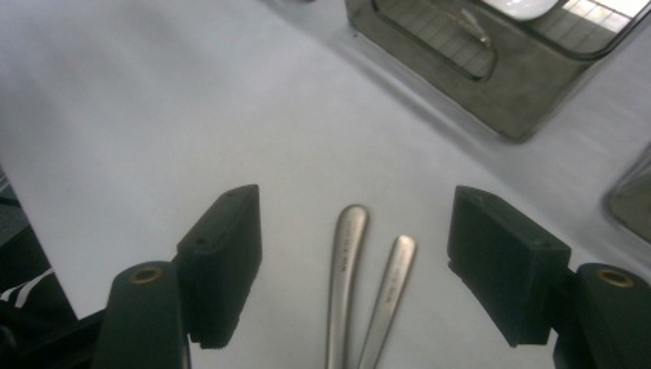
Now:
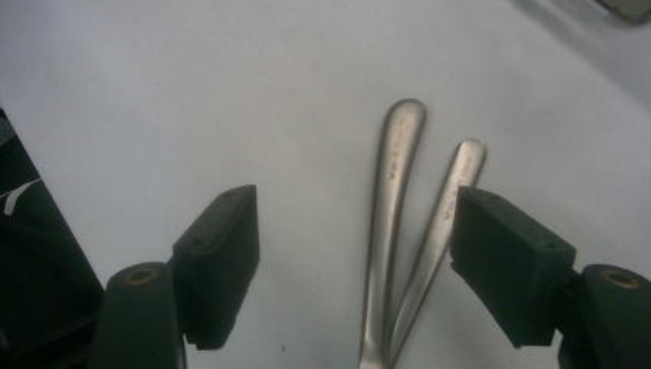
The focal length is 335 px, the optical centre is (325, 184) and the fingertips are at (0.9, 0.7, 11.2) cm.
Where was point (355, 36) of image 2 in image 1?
[313, 154]
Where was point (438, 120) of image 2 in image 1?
[378, 221]
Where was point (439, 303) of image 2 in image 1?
out of view
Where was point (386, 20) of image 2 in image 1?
[337, 141]
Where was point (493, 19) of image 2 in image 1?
[417, 138]
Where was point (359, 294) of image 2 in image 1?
out of view
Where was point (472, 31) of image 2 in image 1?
[401, 148]
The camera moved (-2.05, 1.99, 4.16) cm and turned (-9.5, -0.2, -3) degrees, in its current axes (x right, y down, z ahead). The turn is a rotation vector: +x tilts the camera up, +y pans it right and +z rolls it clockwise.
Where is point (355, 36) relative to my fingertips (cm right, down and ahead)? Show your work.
Match in image 1: (313, 154)
Lens distortion: small
Without the rotation = (313, 154) rotated by (9.5, 0.2, 3) degrees = (317, 96)
Parallax in y = 96 − 36 = 60 px
Pixels from centre = 96 − 184 = -88 px
Depth = (focal length × move down − pixels from centre × move ahead) ÷ parallax = (335 × 1.99 − (-88) × 4.16) ÷ 60 = (666.65 − (-366.08)) ÷ 60 = 1032.73 ÷ 60 = 17.2 cm
Right of the camera = (x − centre x) × depth ÷ focal length = (355 − 325) × 17.2 ÷ 335 = 1.5 cm
Down from the camera = (y − centre y) × depth ÷ focal length = (36 − 184) × 17.2 ÷ 335 = -7.6 cm
From the fingertips = (right, down, depth) − fingertips = (1.5, -7.6, 17.2) − (0.9, 0.7, 11.2) = (0.6, -8.3, 6.0) cm
Between the fingers? no
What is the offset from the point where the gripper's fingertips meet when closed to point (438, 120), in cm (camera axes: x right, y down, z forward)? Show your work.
Match in image 1: (378, 221)
Lens distortion: small
Without the rotation = (378, 221) rotated by (9.5, 0.2, 3) degrees = (378, 168)
Parallax in x = 378 − 438 = -60 px
Pixels from centre = 378 − 325 = 53 px
Depth = (focal length × move right − pixels from centre × move ahead) ÷ parallax = (335 × (-2.05) − 53 × 4.16) ÷ (-60) = (-686.75 − 220.48) ÷ (-60) = -907.23 ÷ (-60) = 15.1 cm
Right of the camera = (x − centre x) × depth ÷ focal length = (438 − 325) × 15.1 ÷ 335 = 5.1 cm
Down from the camera = (y − centre y) × depth ÷ focal length = (120 − 184) × 15.1 ÷ 335 = -2.9 cm
From the fingertips = (right, down, depth) − fingertips = (5.1, -2.9, 15.1) − (0.9, 0.7, 11.2) = (4.2, -3.6, 3.9) cm
Between the fingers? no
